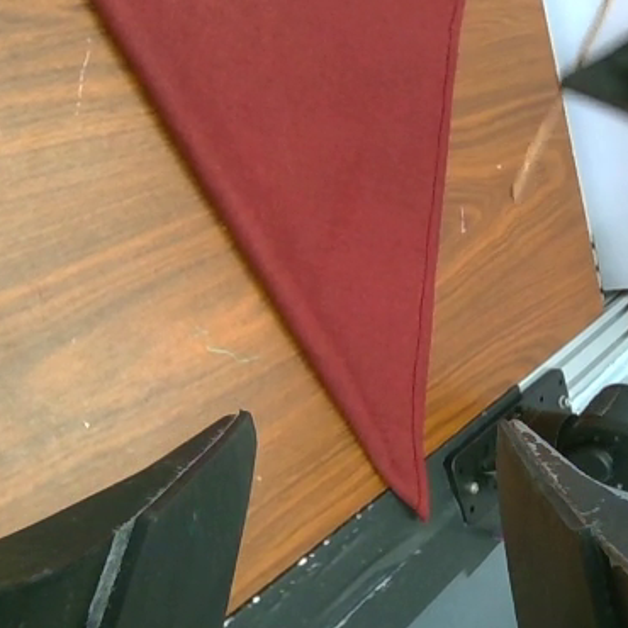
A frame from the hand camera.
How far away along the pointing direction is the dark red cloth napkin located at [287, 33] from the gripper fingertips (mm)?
379 millimeters

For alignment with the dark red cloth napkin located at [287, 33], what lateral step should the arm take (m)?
Left: 0.075 meters

